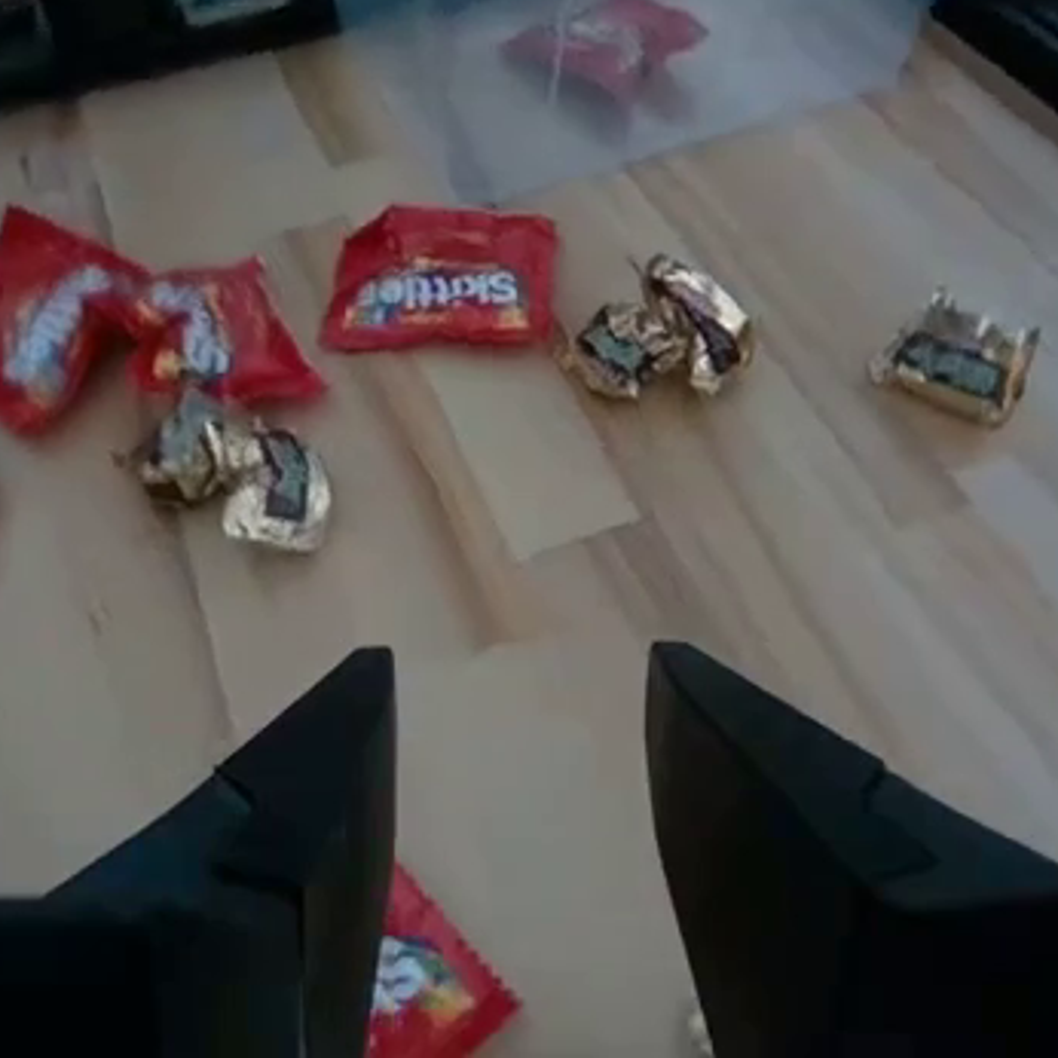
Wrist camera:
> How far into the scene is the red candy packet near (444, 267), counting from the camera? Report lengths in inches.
14.2 inches or so.
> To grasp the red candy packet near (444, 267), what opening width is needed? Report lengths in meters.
Something like 0.078 meters.
